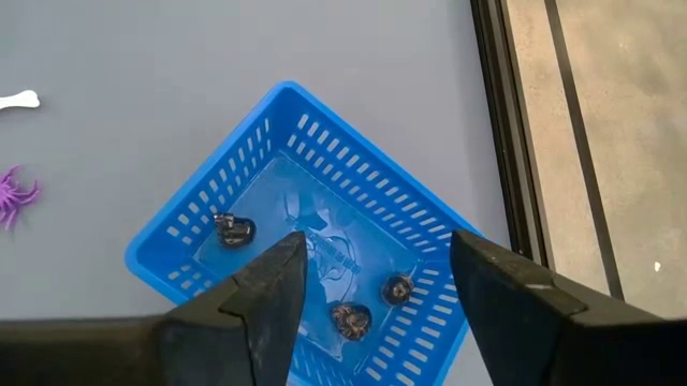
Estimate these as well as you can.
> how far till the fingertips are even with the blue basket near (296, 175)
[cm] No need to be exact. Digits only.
12
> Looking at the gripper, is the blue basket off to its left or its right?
left
